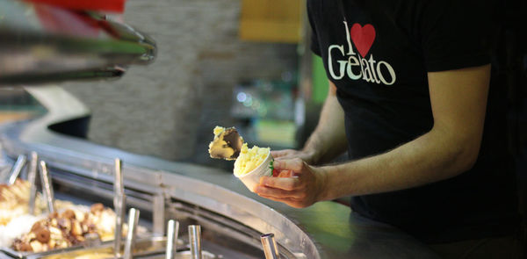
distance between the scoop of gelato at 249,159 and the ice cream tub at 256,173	0.04 meters
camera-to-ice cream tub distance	1.56 meters
